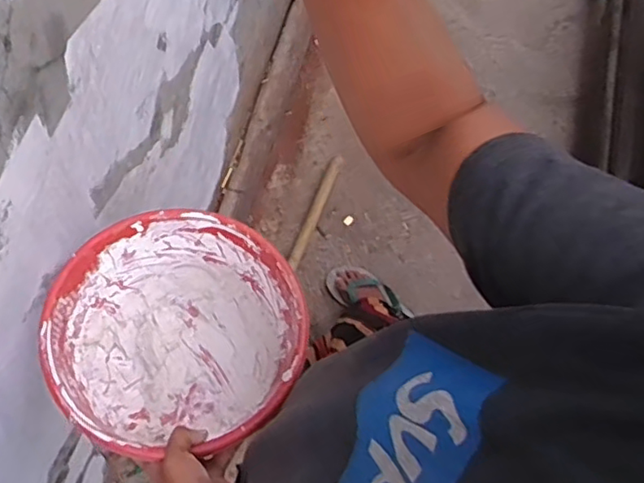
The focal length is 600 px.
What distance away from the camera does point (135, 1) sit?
0.627 metres

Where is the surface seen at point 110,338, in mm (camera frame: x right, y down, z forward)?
(-238, 110, 654)

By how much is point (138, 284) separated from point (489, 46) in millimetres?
1340

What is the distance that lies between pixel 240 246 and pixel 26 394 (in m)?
0.297

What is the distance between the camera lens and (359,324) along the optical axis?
31.77 inches

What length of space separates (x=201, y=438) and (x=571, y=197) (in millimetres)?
395

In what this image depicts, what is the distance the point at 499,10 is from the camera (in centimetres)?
176.4

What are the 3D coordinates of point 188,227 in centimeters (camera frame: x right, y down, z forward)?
(-15.1, -1.6, 66.1)

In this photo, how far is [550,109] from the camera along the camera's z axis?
1.639 m

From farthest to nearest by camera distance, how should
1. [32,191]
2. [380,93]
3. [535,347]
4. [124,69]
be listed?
1. [124,69]
2. [32,191]
3. [380,93]
4. [535,347]

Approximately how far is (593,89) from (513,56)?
0.224m

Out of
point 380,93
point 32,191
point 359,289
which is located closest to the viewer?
point 380,93

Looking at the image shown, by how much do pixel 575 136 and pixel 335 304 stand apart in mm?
785

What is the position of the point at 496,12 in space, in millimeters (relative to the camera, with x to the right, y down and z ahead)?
(498, -661, 1768)

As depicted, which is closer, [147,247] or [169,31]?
[147,247]

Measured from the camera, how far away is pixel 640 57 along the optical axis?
1383 millimetres

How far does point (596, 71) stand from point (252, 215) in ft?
3.040

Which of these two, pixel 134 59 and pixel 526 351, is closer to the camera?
pixel 526 351

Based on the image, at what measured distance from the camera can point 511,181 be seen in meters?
0.304

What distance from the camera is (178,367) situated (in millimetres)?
655

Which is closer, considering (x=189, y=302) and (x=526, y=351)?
(x=526, y=351)

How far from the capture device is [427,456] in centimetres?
29.2

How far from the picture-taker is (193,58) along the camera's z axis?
2.970 feet
